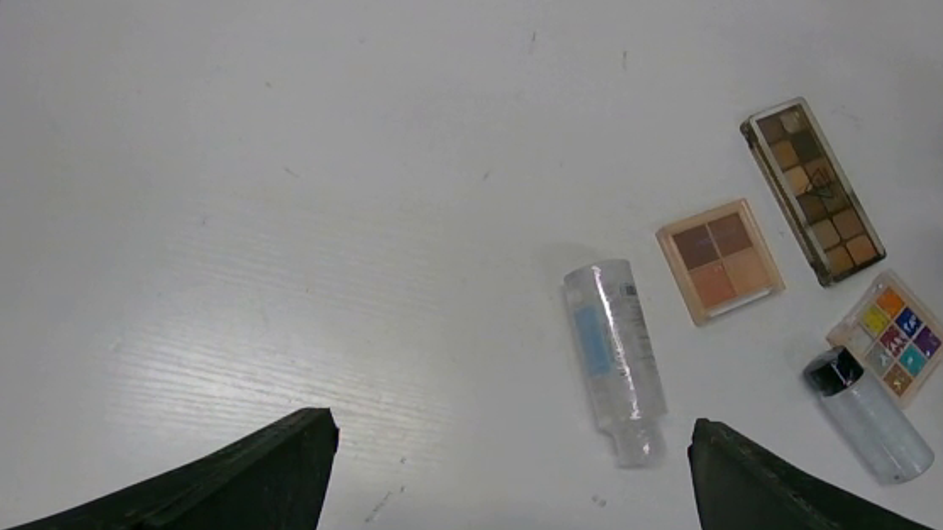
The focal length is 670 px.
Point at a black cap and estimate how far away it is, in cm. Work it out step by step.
Position in the image: (833, 371)
Edge pixels: (813, 386), (852, 357)
Size in the image = √((852 - 813)² + (386 - 357)²) = 49 px
Real size ≈ 3.0 cm
Depth = focal length · real size / size in the image = 670 · 3.0 / 49 = 41.0 cm
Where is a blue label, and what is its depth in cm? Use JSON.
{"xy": [595, 342], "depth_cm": 38.4}
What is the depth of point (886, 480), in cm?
43.1
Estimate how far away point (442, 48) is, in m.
0.425
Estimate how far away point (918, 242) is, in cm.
47.5
